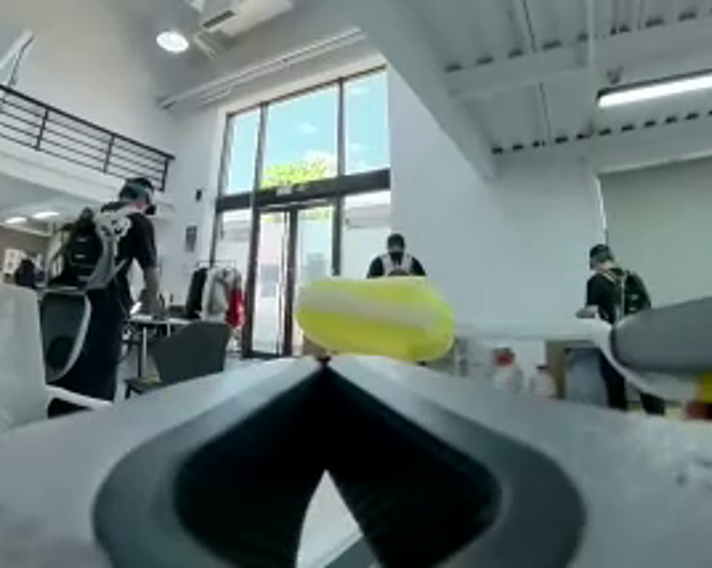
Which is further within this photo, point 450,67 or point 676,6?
point 450,67

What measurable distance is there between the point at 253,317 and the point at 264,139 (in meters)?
2.832

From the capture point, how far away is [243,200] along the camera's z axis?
20.203 ft

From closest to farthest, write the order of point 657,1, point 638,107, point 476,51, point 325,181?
1. point 657,1
2. point 476,51
3. point 638,107
4. point 325,181

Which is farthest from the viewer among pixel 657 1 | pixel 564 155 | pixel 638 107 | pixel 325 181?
pixel 325 181

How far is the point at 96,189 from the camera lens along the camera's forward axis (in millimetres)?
5340

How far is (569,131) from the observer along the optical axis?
12.096ft

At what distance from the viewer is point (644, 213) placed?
3.791 metres

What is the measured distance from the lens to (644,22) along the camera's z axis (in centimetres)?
188.2

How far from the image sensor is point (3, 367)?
96.5 cm

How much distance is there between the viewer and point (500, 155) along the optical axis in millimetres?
4257

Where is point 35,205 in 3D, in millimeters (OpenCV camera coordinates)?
(-4965, -917, 5072)

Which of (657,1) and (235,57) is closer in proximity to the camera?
(657,1)

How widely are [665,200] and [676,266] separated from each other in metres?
0.693

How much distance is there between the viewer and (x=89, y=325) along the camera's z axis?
1.731 m

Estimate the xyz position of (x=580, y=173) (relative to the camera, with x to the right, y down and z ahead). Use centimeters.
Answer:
(241.6, -104.7, 392.7)

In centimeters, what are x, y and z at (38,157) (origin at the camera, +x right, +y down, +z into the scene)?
(-455.3, -153.0, 451.6)

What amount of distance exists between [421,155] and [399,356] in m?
4.767

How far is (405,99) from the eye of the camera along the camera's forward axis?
4701 millimetres

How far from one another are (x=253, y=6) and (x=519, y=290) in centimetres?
512.8

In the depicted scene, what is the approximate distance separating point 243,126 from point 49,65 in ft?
11.121

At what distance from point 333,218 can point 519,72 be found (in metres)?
3.471

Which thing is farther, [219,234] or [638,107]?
[219,234]
